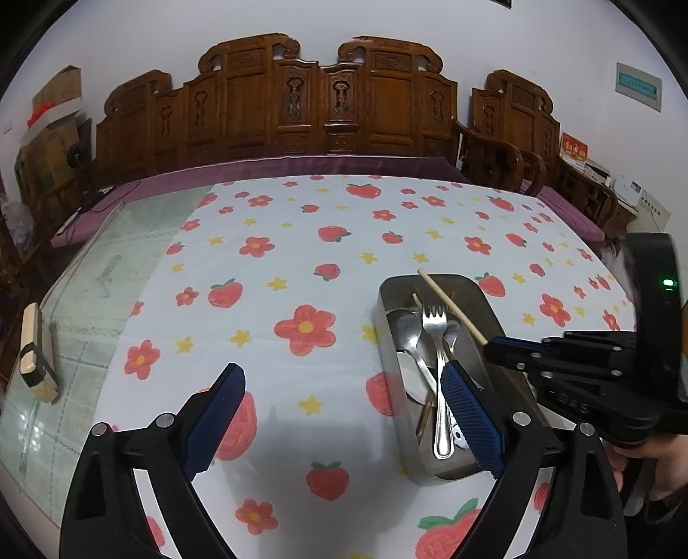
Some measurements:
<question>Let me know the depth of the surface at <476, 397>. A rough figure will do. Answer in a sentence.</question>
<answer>The range from the camera to the surface at <476, 397> is 9 centimetres.</answer>
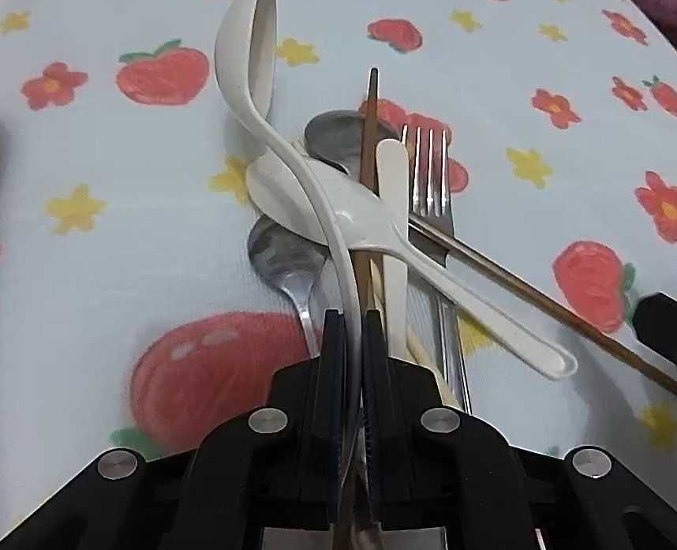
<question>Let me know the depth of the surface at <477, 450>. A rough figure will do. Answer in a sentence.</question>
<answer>The range from the camera to the surface at <477, 450> is 7 centimetres.</answer>
